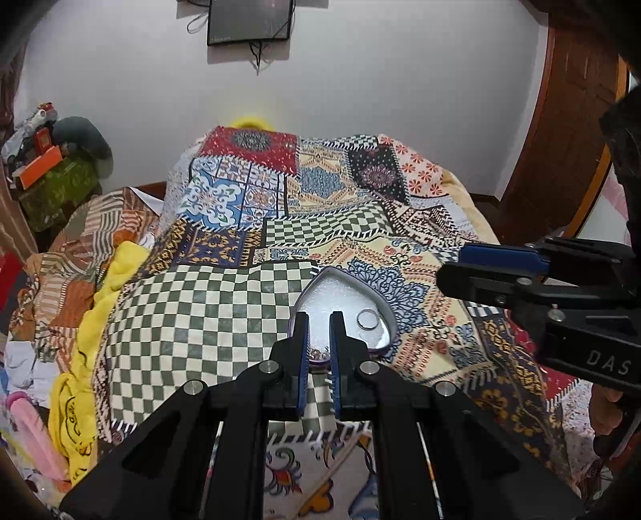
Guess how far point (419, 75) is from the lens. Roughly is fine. around 106 centimetres
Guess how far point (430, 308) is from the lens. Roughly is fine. around 24 centimetres
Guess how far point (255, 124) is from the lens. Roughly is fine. around 114 centimetres
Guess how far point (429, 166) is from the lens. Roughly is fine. around 63 centimetres
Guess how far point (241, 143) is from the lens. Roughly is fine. around 55 centimetres
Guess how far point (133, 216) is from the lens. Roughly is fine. around 66 centimetres
